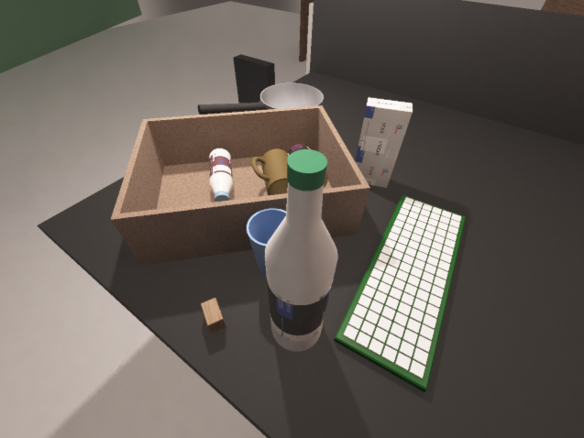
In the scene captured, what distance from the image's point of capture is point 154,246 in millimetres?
471

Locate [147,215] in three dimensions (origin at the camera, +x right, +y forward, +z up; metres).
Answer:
(-0.215, 0.420, 0.005)

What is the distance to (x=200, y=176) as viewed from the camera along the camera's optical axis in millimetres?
667

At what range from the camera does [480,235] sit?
0.561m

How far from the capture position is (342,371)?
38.9cm

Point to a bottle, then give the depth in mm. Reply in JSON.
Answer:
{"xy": [301, 257], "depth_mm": 258}

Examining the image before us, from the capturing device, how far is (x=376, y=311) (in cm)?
43.2

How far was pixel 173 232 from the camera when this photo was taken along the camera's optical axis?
45.6 centimetres

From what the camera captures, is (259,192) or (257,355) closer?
(257,355)

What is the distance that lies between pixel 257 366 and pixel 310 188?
0.970 feet

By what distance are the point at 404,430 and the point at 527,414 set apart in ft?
0.529

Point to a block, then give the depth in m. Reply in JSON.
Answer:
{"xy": [213, 315], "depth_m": 0.408}

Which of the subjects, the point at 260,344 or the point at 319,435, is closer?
the point at 319,435

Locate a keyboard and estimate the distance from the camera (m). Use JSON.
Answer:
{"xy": [405, 292], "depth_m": 0.457}

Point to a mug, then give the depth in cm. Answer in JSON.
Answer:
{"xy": [273, 170], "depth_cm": 58.3}

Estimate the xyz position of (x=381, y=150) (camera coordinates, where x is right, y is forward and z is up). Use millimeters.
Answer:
(186, 591, 142)

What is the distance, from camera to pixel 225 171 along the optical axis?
0.606 metres

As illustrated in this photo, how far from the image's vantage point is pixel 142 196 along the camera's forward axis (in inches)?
20.52

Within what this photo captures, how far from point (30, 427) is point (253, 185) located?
3.580 ft

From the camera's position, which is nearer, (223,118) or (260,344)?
(260,344)

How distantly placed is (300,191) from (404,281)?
0.336 metres
